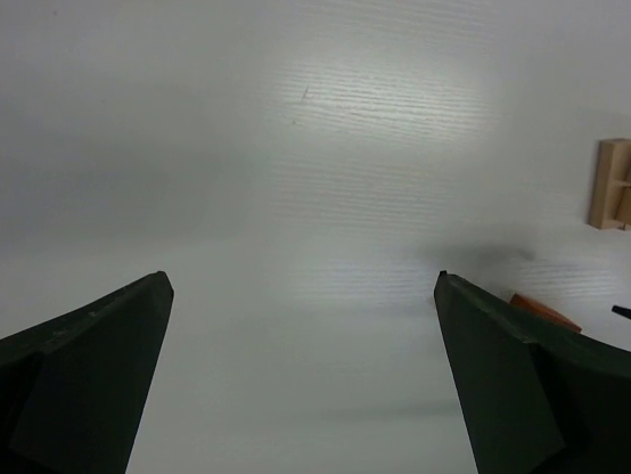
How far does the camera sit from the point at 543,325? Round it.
Its depth is about 9 cm.
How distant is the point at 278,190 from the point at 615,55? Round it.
They're about 28 cm apart.
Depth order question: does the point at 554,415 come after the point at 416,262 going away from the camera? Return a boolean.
False
